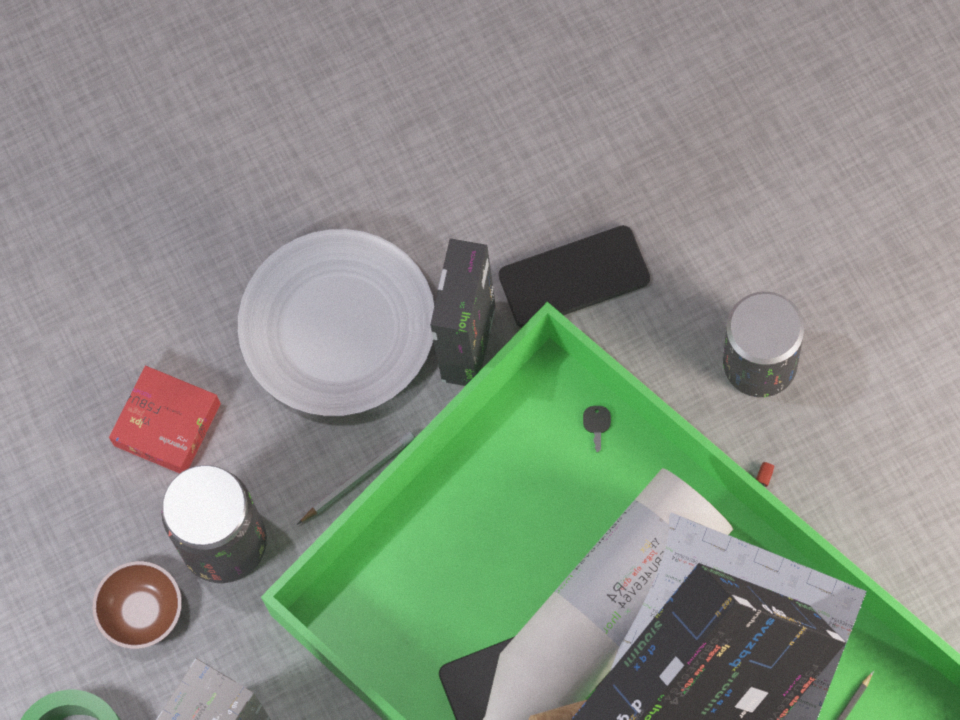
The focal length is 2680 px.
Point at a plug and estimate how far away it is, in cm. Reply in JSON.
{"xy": [765, 473], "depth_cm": 261.4}
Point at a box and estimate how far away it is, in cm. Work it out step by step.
Position in the image: (164, 420)
Opposite edges: (146, 458), (184, 381)
Apparent size = sqrt((184 - 146)^2 + (458 - 381)^2) = 86 px
True size: about 8.6 cm
Depth = focal length * true size / apparent size = 2680 * 8.6 / 86 = 268.0 cm
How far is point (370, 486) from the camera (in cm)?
256.5
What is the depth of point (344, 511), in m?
2.558
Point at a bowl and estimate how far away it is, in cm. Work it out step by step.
Position in the image: (136, 604)
Opposite edges: (93, 605), (180, 605)
Apparent size = 180 - 93 = 87 px
True size: about 8.4 cm
Depth = focal length * true size / apparent size = 2680 * 8.4 / 87 = 258.8 cm
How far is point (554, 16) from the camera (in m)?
2.800
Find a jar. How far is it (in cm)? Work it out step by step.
Position in the image: (214, 524)
Opposite edges: (175, 546), (252, 502)
Apparent size = sqrt((252 - 175)^2 + (546 - 502)^2) = 89 px
True size: about 8.3 cm
Depth = focal length * true size / apparent size = 2680 * 8.3 / 89 = 249.9 cm
